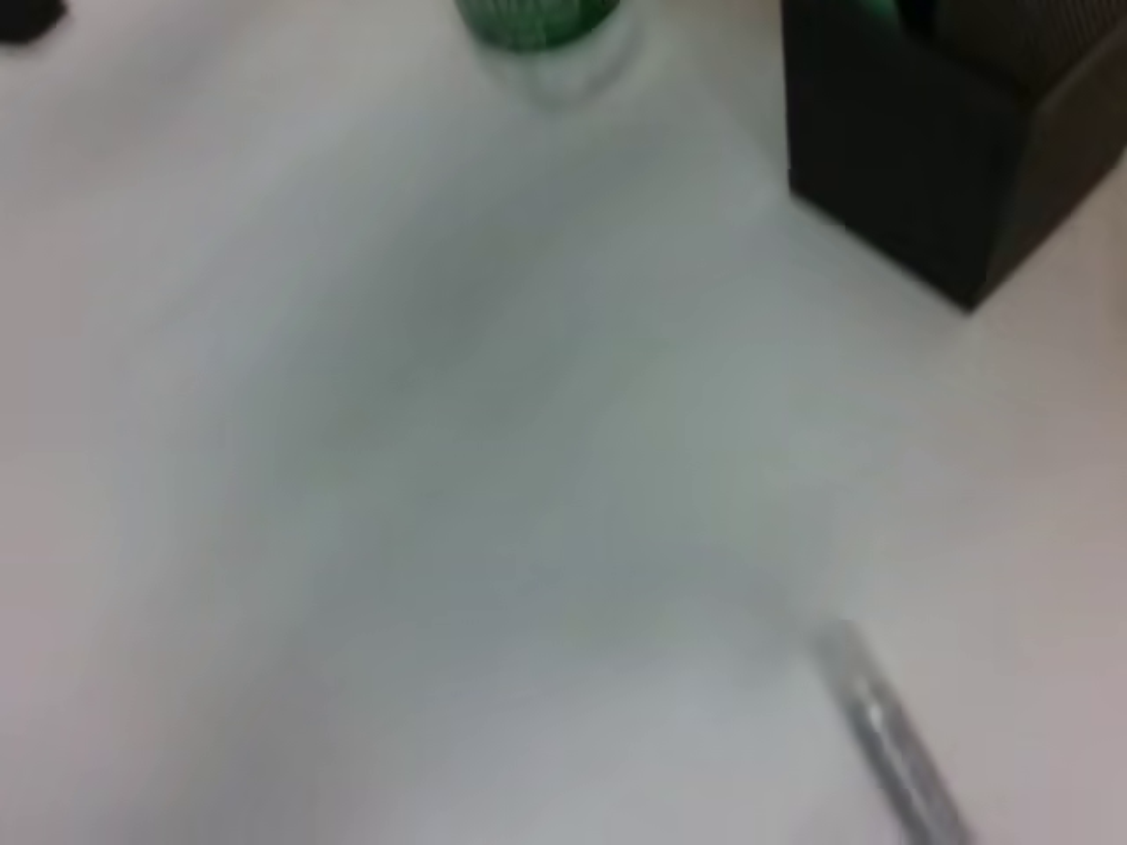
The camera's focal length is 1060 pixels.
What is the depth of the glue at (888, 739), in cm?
26.9
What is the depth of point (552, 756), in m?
0.306
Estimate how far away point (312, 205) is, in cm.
39.0
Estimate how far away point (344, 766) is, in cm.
31.8
